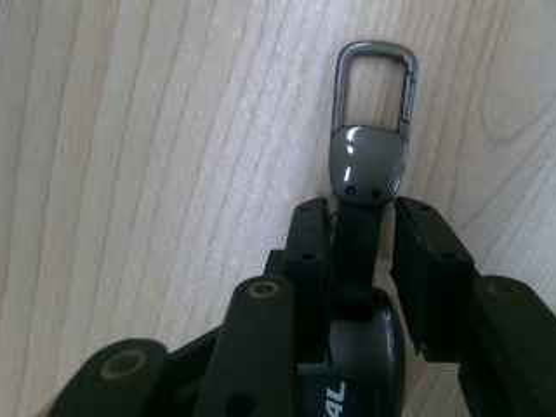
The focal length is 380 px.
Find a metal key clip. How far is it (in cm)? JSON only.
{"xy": [367, 155], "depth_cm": 8.6}
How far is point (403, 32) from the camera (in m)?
0.100
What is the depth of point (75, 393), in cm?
5.1
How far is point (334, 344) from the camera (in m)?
0.094
